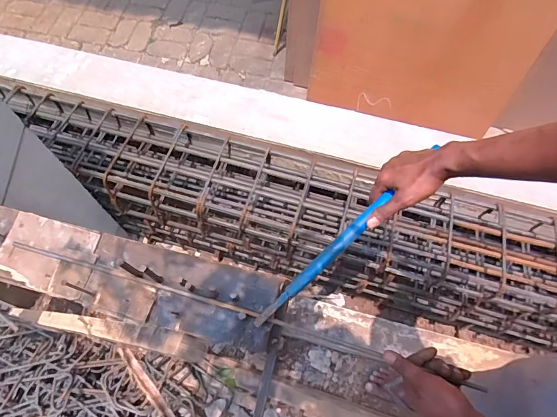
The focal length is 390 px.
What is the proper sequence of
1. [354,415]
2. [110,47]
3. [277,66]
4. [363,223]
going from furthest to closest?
[110,47], [277,66], [354,415], [363,223]

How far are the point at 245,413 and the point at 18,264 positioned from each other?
2.851 feet

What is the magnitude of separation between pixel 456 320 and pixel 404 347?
18.8 cm

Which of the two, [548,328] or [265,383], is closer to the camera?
[265,383]

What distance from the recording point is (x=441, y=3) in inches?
57.06

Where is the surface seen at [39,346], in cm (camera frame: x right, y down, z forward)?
(-79.4, 45.9, 127.4)

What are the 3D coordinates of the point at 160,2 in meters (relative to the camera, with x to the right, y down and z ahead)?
(-0.775, -1.354, 2.492)

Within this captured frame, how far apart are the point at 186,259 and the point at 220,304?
0.100 m

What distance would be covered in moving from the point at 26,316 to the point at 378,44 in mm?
1598

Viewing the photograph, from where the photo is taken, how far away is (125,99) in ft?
4.138

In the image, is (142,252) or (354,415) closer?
(142,252)

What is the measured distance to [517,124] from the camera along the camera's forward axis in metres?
1.813

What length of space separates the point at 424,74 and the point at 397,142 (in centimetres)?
61.2

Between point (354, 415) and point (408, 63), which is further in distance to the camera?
point (408, 63)

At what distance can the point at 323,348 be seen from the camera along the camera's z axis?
1.366m

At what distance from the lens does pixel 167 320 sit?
0.621 m

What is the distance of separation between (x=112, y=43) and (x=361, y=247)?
2.150m

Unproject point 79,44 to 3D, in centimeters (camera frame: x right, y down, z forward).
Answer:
(-124.5, -102.6, 236.5)

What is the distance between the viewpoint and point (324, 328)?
4.332 ft

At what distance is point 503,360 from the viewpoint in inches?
51.34

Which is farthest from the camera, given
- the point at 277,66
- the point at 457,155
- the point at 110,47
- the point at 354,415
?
the point at 110,47

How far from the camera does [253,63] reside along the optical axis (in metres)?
2.133

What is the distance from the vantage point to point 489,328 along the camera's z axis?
49.09 inches
